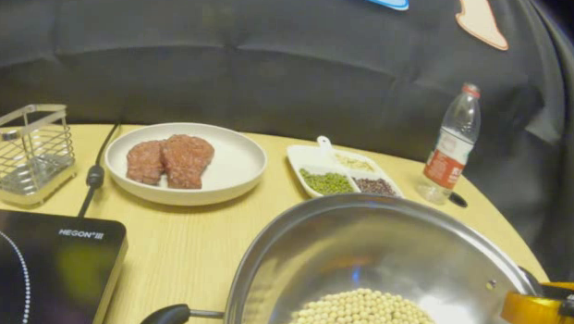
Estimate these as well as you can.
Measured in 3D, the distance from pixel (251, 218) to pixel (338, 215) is 4.9 inches.
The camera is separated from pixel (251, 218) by 12.9 inches.
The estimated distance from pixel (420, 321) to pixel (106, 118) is 23.3 inches.
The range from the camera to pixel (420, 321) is 8.7 inches.
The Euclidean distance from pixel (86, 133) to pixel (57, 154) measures 6.4 inches.
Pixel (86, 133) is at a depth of 17.3 inches.
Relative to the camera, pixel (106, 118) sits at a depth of 18.8 inches.
